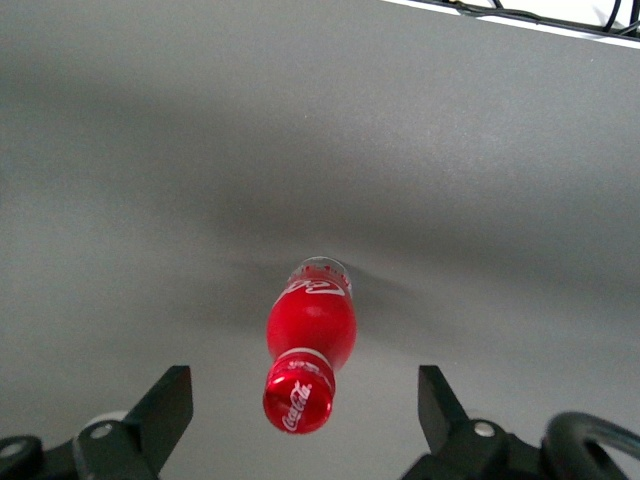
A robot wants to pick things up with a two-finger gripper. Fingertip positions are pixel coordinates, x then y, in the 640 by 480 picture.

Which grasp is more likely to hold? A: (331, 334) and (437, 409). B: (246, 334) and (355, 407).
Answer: B

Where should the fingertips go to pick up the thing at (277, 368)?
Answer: [[249, 363], [358, 368]]

